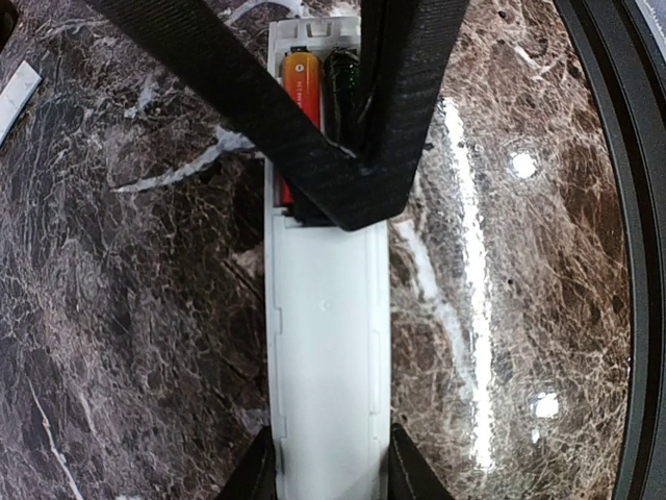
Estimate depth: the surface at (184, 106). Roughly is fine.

Around 4 inches

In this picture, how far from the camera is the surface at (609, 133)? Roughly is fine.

Around 4 inches

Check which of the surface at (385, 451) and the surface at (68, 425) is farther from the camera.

The surface at (68, 425)

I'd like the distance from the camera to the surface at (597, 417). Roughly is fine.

Around 4 inches

